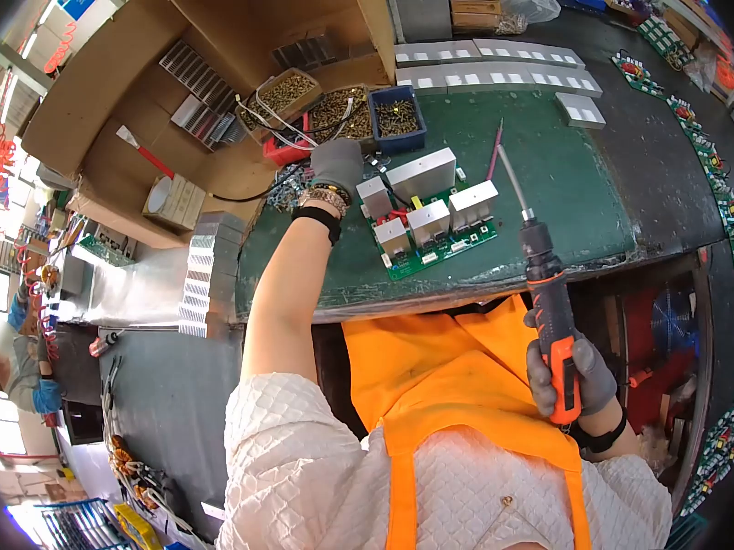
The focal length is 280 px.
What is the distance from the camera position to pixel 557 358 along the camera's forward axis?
0.721 feet

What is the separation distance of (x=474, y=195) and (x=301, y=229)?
24.0 cm

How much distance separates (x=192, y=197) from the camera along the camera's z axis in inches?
22.26

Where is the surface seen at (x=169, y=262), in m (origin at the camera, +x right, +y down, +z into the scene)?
(-0.536, -0.030, 0.630)

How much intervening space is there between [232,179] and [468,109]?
552mm

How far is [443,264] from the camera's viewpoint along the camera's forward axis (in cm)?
44.1

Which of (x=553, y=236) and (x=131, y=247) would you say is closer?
(x=553, y=236)

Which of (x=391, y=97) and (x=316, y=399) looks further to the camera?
(x=391, y=97)

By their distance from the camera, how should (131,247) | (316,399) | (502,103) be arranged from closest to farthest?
(316,399) < (502,103) < (131,247)

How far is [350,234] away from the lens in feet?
1.596

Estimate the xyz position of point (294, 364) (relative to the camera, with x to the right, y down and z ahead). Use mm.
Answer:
(-80, 100, 294)

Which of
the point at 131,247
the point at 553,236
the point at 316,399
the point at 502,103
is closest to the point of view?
the point at 316,399

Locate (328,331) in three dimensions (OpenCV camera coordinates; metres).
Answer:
(-0.117, 0.174, 0.854)

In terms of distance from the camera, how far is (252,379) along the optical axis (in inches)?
9.14

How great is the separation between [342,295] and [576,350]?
355mm

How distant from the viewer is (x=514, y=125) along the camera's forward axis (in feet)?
1.496

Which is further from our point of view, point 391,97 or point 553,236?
point 391,97

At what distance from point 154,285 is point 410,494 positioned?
78.3 centimetres

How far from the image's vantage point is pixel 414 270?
0.447 metres

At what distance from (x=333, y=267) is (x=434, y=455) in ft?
1.138

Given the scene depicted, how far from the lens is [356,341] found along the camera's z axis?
0.567m

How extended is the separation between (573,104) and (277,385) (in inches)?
28.58

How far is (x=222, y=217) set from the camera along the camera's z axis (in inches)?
18.86
